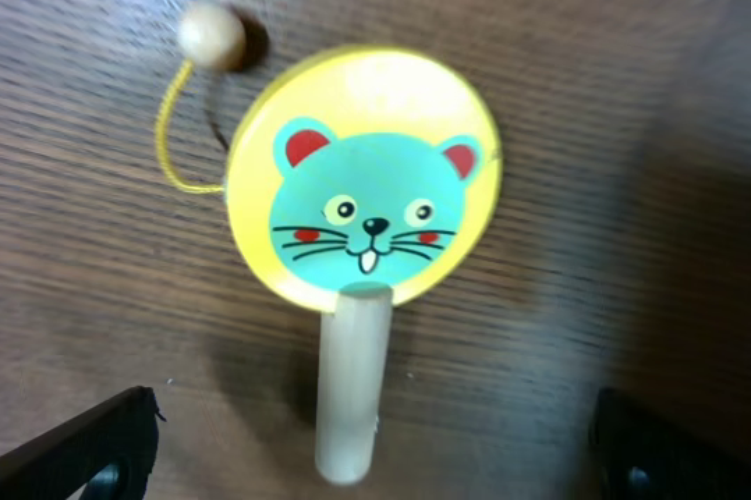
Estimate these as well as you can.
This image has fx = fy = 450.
Would the small bead at (211, 31) have a bigger row number than the pale wooden handle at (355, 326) in an image array where row 0 is the top?
a) no
b) yes
-> a
To pass between the small bead at (211, 31) and the yellow disc without going around either, which side of the yellow disc should the fingers skim past, left or right?
a) left
b) right
-> a
After turning the picture upside down, would the small bead at (211, 31) end up nearer the top edge than the pale wooden handle?
a) yes
b) no
-> b
If the picture were rotated 90 degrees clockwise, would the yellow disc appear below or above the small bead at (211, 31)?
a) below
b) above
-> a
